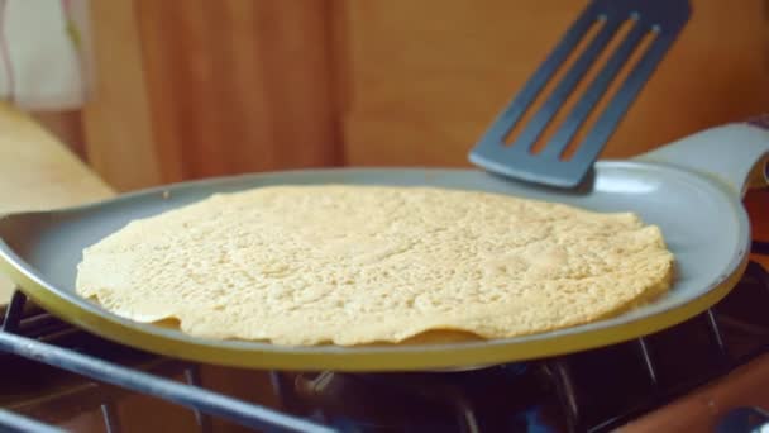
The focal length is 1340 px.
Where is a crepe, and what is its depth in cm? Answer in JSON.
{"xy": [375, 266], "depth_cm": 44.4}
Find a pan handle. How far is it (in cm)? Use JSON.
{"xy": [722, 153], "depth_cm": 50.6}
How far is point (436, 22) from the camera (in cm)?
69.6
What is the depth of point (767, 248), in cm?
49.3
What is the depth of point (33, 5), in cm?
65.4
